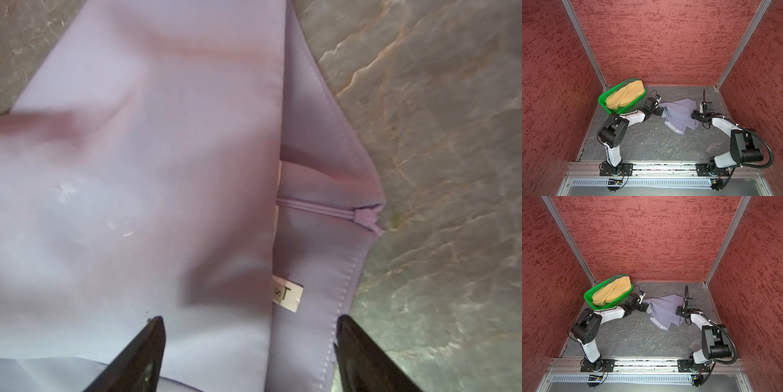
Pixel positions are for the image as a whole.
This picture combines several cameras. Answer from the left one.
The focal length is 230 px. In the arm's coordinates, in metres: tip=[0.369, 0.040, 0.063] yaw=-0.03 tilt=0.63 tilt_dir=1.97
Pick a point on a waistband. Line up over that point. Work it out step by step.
Waistband: at (321, 321)
Where the gripper would land: (263, 312)
Offset right in the picture ≈ 0.029 m
Offset up in the picture ≈ -0.010 m
Picture right, in the arm's axes = (cos(yaw), sin(yaw)) = (cos(-0.03), sin(-0.03)) = (1.000, -0.030)
Picture up, in the arm's axes = (-sin(yaw), cos(yaw)) = (0.030, 1.000)
Move = offset right · picture right + offset up · picture up = 0.029 · (1.000, -0.030) + (-0.010) · (0.030, 1.000) = (0.029, -0.011) m
Goal = tip + move = (0.369, 0.040) + (0.029, -0.011) = (0.398, 0.029) m
Distance to move = √(0.029² + (-0.011)²) = 0.031 m
Lined up to begin with (within 0.02 m)? 0.031 ≥ 0.02, so no
